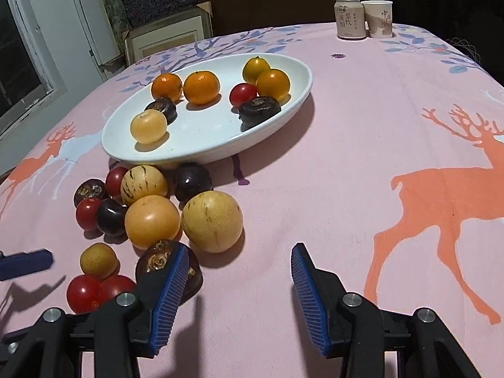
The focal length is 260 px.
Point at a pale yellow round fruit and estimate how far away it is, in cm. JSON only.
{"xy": [212, 217], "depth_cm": 15.0}
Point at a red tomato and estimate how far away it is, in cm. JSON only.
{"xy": [242, 92], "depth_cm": 27.4}
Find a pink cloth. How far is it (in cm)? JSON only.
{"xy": [240, 374], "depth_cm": 10.7}
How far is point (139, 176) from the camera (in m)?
0.195
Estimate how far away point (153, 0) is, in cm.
134.2
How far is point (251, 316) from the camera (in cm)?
13.1
